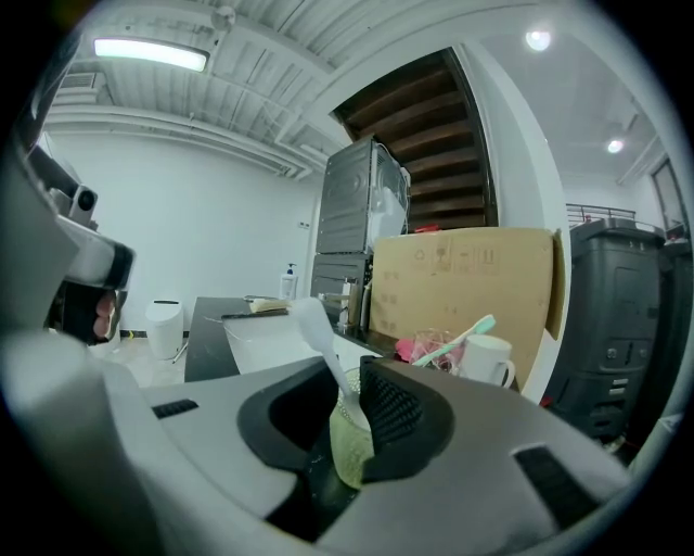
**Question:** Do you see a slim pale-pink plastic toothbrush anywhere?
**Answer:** No.

**Question:** Is the camera closer to the spot at pixel <478, 219> than to the cup?
**Answer:** No.

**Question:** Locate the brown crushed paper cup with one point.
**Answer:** I can't see the brown crushed paper cup here.

**Question:** Let me know the depth of the spot at pixel <290, 209>. A rough figure will do.
**Answer:** About 8 ft from the camera.

**Question:** Find the green toothbrush and give the pixel.
**Answer:** <465, 333>

**Question:** How far does the camera sit from the spot at pixel <478, 210>? A rough figure will do.
**Answer:** It's about 5 ft away.

